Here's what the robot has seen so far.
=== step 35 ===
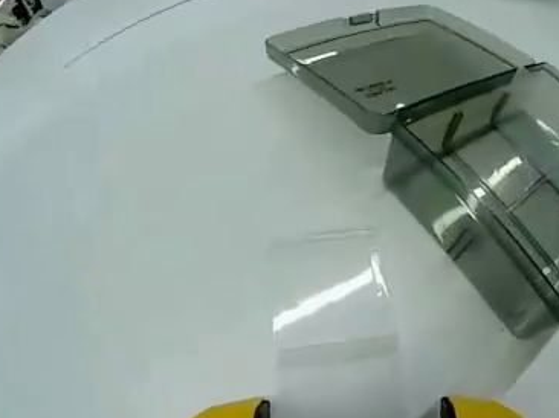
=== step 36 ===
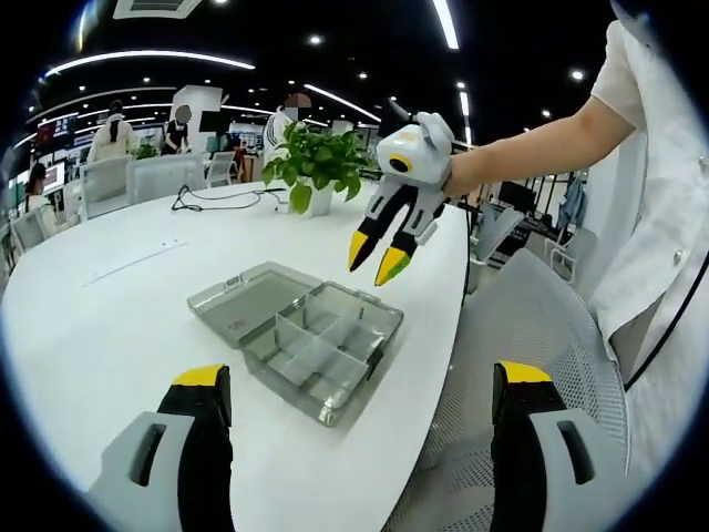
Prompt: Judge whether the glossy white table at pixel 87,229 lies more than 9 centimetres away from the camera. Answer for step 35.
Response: Yes

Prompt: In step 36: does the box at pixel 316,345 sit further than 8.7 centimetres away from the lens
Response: Yes

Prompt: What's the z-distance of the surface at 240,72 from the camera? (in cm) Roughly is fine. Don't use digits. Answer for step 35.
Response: Twenty-three centimetres

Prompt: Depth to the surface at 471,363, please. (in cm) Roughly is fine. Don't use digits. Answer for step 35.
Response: Eleven centimetres

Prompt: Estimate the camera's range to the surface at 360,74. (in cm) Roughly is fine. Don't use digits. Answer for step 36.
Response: Three hundred fifty-two centimetres

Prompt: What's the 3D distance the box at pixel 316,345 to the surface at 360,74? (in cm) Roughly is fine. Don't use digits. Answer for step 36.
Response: Five hundred eight centimetres

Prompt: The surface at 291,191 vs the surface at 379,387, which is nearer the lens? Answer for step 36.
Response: The surface at 379,387

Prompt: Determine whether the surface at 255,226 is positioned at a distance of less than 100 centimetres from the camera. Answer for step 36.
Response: Yes

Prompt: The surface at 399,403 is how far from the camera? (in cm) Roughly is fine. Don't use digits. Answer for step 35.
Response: Eleven centimetres

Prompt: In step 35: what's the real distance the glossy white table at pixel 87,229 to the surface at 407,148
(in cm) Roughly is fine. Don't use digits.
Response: Eighteen centimetres

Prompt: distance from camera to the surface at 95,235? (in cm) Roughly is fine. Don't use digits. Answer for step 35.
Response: Seventeen centimetres

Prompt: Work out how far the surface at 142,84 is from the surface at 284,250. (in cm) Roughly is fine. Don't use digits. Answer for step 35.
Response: Twenty centimetres

